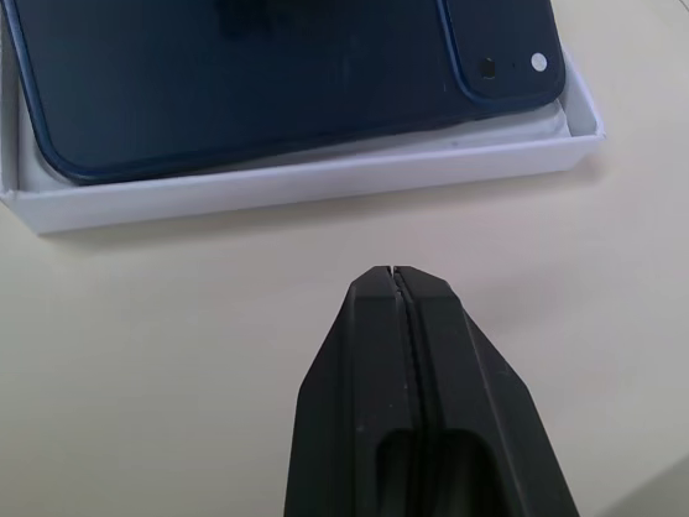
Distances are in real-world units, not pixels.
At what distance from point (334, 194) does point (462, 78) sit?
0.06 metres

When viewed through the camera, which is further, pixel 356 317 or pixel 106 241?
pixel 106 241

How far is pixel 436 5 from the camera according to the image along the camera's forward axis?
0.17m

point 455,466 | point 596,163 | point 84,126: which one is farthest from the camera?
point 596,163

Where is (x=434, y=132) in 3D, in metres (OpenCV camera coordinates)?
(0.034, -0.047, 0.182)

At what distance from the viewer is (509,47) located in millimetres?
179

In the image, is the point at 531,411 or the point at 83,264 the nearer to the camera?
the point at 531,411

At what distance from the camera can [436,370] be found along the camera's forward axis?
0.209 ft

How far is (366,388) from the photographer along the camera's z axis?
6.2 cm

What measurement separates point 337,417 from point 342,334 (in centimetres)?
1.3

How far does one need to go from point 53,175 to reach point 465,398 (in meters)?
0.14

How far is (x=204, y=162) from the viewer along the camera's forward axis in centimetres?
14.6

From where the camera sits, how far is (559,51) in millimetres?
191

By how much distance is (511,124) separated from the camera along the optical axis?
0.635ft

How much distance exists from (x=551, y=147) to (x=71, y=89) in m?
0.16

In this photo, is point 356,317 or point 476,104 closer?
point 356,317

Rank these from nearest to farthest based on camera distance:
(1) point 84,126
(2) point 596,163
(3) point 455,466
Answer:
(3) point 455,466 < (1) point 84,126 < (2) point 596,163

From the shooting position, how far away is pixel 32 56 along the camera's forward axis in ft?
0.43

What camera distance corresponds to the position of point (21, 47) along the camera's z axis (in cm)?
12.8

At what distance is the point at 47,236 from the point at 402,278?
0.12m

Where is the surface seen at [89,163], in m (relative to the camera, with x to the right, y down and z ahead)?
(-0.071, -0.027, 0.136)

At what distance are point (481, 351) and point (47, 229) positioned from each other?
138 millimetres

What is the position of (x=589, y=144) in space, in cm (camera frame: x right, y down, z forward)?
(9.6, -4.5, 18.8)
